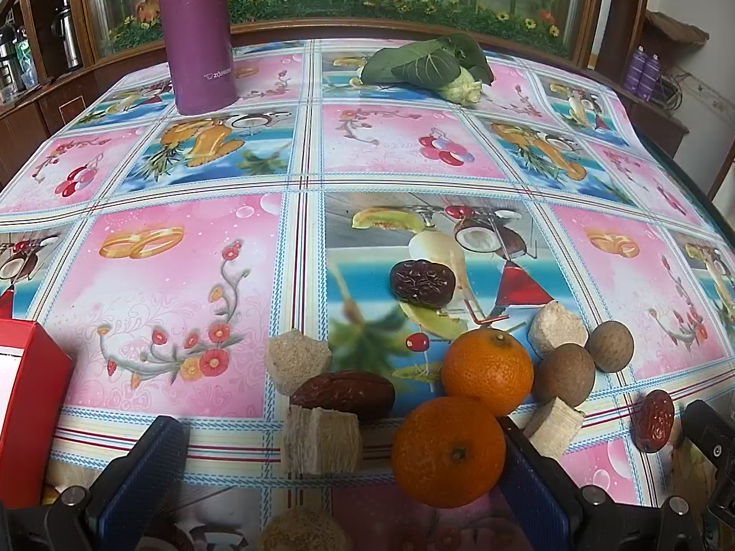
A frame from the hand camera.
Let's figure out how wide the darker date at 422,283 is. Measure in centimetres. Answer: about 2.7 centimetres
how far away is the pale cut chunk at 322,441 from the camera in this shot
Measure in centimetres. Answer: about 9.4 centimetres
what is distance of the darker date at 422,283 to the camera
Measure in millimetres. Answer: about 137 millimetres
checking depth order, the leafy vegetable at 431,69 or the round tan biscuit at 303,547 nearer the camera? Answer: the round tan biscuit
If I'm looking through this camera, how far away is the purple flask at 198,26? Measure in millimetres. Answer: about 212 millimetres
